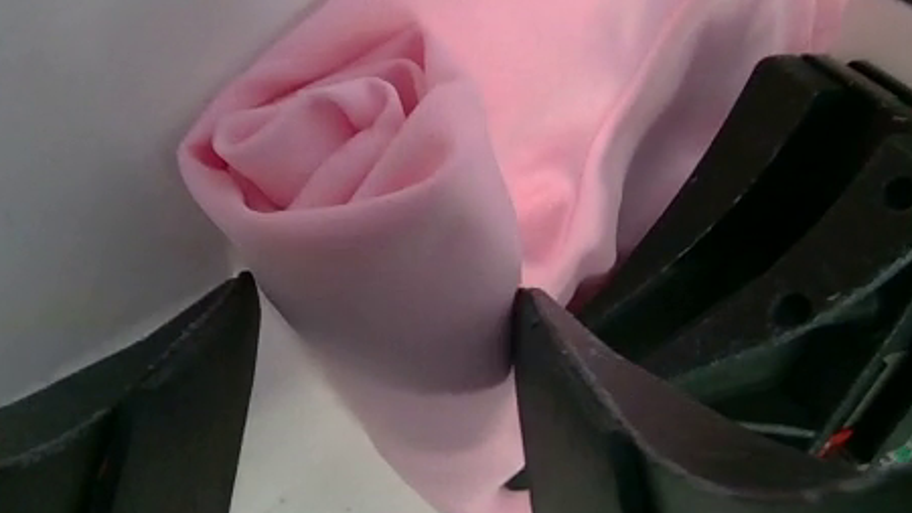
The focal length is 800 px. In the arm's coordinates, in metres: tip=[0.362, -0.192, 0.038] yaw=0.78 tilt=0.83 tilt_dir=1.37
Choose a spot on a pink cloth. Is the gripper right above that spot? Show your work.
Pink cloth: at (471, 96)
Where the gripper would land: (385, 302)
Gap right in the image ≈ 0.016 m
Gap up in the image ≈ 0.038 m
Image right, in the arm's axes = (cos(yaw), sin(yaw)) = (cos(0.78), sin(0.78)) = (0.711, 0.703)
Image up, in the arm's axes = (-sin(yaw), cos(yaw)) = (-0.703, 0.711)
Move = gap right × image right + gap up × image up = 0.016 × (0.711, 0.703) + 0.038 × (-0.703, 0.711) = (-0.015, 0.038) m
New position = tip + move = (0.362, -0.192) + (-0.015, 0.038) = (0.347, -0.154) m
Length of the move = √((-0.015)² + 0.038²) = 0.041 m
Lined up (within 0.02 m)? 0.041 ≥ 0.02, so no
